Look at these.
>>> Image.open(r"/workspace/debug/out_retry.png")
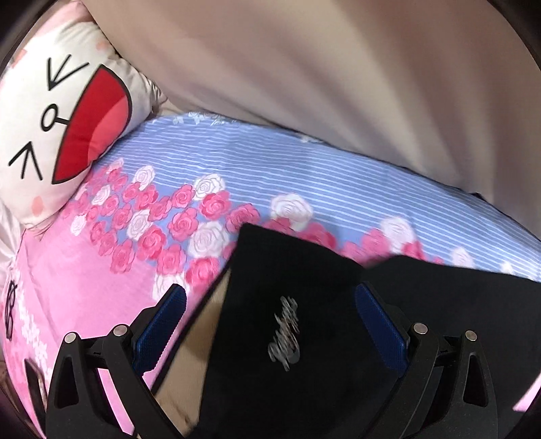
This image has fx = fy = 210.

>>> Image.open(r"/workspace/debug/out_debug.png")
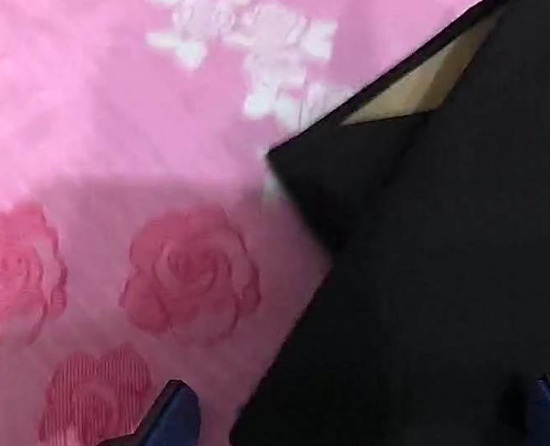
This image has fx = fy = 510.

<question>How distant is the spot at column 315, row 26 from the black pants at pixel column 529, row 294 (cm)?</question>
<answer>12.4 cm</answer>
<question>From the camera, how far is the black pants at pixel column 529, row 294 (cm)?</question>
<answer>14.2 cm</answer>
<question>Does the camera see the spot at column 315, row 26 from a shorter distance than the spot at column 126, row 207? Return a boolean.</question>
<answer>False</answer>
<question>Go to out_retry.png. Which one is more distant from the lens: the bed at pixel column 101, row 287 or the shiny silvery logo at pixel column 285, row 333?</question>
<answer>The bed</answer>
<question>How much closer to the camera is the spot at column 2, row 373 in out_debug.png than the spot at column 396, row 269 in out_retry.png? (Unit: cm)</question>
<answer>4.0 cm</answer>
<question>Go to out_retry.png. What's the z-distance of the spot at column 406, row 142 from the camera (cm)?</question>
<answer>16.8 cm</answer>
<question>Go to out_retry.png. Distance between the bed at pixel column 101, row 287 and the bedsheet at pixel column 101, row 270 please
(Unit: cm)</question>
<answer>2.0 cm</answer>
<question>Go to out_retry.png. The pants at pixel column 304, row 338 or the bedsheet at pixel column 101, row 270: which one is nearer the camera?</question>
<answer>The pants</answer>
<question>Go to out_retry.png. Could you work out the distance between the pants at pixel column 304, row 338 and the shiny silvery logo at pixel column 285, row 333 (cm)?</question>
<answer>1.4 cm</answer>
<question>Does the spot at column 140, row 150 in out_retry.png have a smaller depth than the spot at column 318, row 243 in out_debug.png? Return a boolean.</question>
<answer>False</answer>
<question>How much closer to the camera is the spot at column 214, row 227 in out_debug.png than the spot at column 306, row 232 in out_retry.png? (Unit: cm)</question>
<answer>3.7 cm</answer>
